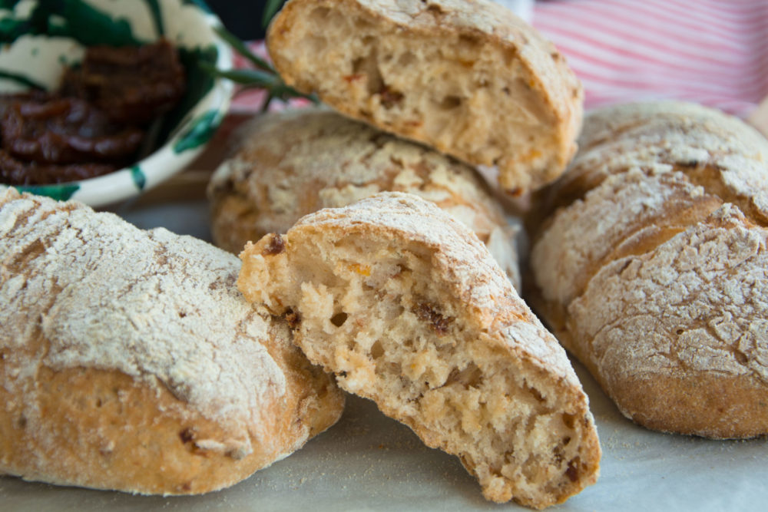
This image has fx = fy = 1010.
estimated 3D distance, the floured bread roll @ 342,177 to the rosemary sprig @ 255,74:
8.5 centimetres
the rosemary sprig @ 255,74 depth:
42.4 centimetres
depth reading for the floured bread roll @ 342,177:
36.6 centimetres
